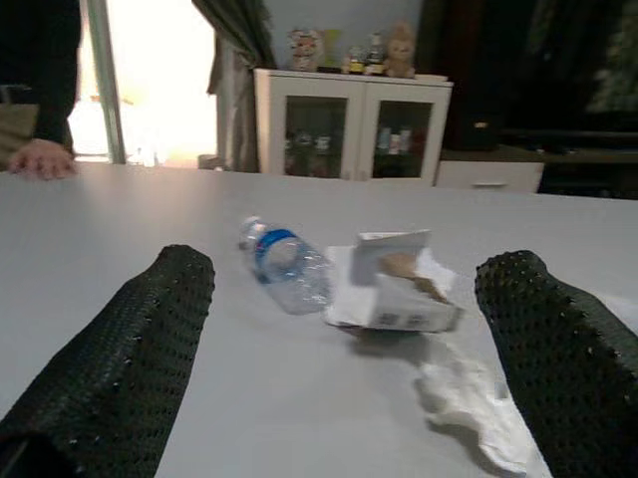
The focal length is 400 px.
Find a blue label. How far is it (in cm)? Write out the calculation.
Position in the image: (273, 236)
Edge pixels: (255, 258), (286, 230)
Span in pixels = √((286 − 255)² + (258 − 230)²) = 42 px
True span ≈ 4.2 cm
Distance from the camera = focal length × true span ÷ span in pixels = 400 × 4.2 ÷ 42 = 40.0 cm
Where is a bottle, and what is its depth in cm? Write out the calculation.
Position in the image: (295, 274)
Edge pixels: (264, 285), (306, 243)
Span in pixels = √((306 − 264)² + (285 − 243)²) = 59 px
True span ≈ 6.1 cm
Distance from the camera = focal length × true span ÷ span in pixels = 400 × 6.1 ÷ 59 = 41.4 cm
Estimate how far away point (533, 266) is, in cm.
8.7
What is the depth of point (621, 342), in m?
0.06
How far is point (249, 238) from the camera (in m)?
0.45
